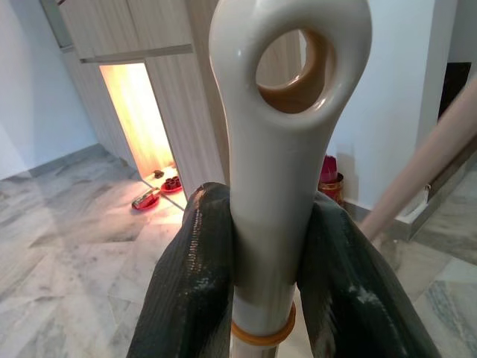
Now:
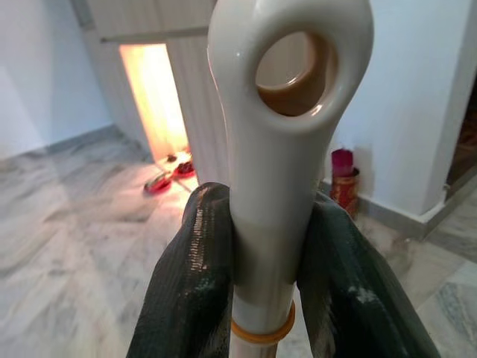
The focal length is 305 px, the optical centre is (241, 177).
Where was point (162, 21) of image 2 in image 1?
[141, 40]
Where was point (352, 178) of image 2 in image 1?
[337, 184]
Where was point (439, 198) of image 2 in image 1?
[422, 197]
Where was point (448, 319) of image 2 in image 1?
[438, 317]
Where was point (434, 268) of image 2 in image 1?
[422, 267]
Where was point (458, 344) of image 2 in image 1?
[450, 341]
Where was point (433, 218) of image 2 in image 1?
[418, 218]
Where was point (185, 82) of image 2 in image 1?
[167, 99]
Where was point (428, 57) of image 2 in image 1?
[400, 64]
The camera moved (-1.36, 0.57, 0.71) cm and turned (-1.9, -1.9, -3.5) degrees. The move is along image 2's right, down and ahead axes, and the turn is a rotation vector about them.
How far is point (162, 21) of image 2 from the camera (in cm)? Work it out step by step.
Same point in image 1: (141, 40)
Lens distortion: small
Without the rotation = (141, 40) rotated by (1.9, 1.9, 3.5) degrees = (159, 23)
Shift in x = 159 - 162 = -3 px, too small to triangulate
Depth by eye ≈ 102.8 cm
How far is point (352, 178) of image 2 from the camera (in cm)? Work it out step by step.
Same point in image 1: (337, 184)
Lens distortion: small
Without the rotation = (337, 184) rotated by (1.9, 1.9, 3.5) degrees = (348, 180)
Shift in x = 348 - 352 = -4 px, too small to triangulate
Depth by eye ≈ 105.3 cm
